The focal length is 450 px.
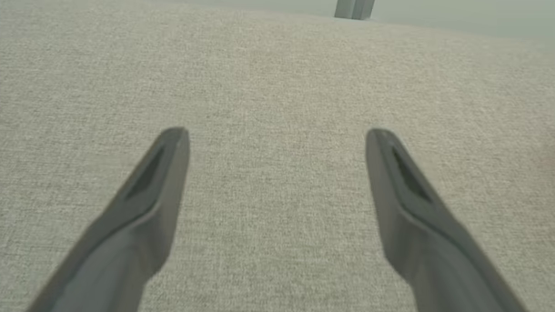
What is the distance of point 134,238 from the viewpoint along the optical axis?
0.076m

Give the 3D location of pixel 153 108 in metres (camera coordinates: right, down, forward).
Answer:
(-0.080, -0.031, 0.283)

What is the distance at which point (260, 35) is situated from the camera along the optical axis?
1.287ft

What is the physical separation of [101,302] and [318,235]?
0.552 ft

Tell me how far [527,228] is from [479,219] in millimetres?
27

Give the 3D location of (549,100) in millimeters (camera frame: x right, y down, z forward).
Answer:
(218, -45, 357)

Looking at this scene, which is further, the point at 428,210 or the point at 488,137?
the point at 488,137

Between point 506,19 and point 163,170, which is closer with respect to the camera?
point 163,170

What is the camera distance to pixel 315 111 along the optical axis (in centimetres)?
30.2

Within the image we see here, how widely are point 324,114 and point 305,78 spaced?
0.152 ft

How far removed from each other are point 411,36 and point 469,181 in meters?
0.222

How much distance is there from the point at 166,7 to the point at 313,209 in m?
0.287

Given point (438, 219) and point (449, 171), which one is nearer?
point (438, 219)

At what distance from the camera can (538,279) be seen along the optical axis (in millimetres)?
226

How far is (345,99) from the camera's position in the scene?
31.9 centimetres

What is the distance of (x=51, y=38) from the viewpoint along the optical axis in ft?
1.112

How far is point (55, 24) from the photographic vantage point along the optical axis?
0.363m

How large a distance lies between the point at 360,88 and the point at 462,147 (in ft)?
0.272

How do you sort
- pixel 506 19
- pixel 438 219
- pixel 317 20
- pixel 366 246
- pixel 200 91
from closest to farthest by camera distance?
pixel 438 219 < pixel 366 246 < pixel 200 91 < pixel 317 20 < pixel 506 19

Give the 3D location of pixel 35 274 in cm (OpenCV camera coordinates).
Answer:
(-10.5, 5.1, 19.3)

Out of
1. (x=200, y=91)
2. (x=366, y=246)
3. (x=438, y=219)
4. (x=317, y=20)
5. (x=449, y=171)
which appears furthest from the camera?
(x=317, y=20)

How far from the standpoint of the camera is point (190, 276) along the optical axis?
7.97 inches

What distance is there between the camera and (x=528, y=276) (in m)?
0.227
